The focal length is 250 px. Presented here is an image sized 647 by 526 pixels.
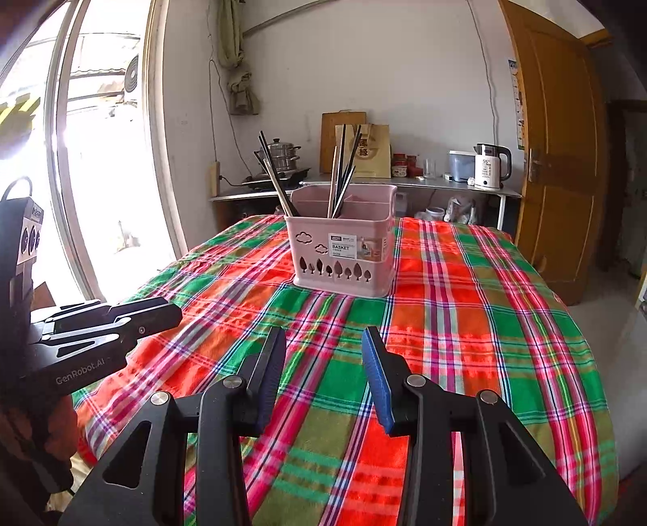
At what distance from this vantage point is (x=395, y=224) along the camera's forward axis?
0.60 metres

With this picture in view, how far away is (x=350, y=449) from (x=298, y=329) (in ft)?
0.53

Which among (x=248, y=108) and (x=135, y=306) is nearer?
(x=135, y=306)

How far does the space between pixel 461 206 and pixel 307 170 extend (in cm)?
102.6

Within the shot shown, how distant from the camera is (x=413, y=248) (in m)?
0.47

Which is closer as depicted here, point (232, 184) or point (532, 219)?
point (532, 219)

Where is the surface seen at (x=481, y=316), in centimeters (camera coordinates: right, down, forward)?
(20.3, 5.7, 26.6)

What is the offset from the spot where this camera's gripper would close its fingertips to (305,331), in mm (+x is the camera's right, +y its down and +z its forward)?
(-21, 35, 160)

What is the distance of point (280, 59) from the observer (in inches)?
52.36

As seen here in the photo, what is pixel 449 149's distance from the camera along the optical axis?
1334 millimetres

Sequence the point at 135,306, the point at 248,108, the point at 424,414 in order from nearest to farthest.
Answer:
the point at 424,414
the point at 135,306
the point at 248,108

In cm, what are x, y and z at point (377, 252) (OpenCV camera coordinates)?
(7.0, -2.4, 30.9)

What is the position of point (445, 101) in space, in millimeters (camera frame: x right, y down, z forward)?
(799, -1101, 1190)

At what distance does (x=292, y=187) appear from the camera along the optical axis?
1.36 m

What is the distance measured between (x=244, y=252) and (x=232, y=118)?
1.54 meters

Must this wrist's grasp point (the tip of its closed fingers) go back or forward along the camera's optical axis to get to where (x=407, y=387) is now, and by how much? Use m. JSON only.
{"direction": "back", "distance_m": 0.056}

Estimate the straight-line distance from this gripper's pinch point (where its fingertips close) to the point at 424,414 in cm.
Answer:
7.6

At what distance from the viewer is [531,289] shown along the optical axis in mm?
292

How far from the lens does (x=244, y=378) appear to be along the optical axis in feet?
0.26

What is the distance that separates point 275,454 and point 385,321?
0.20 metres

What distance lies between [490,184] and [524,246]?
0.43 m

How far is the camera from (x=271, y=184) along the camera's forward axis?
1.37 m

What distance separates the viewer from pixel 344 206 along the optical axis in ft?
1.13

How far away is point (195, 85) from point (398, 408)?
178.7cm

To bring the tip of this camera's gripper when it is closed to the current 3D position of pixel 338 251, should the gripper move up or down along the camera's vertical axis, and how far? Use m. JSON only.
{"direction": "up", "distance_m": 0.063}

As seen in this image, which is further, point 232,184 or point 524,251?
point 232,184

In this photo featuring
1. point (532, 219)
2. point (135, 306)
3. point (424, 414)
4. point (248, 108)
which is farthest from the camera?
point (248, 108)
